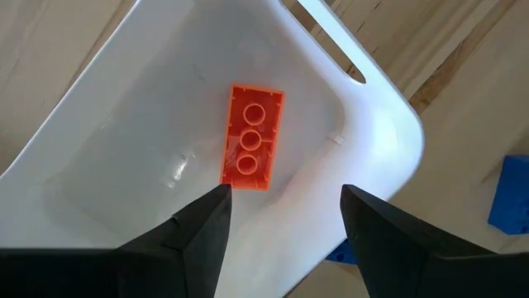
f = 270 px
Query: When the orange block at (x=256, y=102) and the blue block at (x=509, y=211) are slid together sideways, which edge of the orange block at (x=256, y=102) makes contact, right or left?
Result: Right
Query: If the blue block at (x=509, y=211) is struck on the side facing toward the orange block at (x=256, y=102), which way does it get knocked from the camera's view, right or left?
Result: Right
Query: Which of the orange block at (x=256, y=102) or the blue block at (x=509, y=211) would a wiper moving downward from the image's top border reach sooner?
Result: The orange block
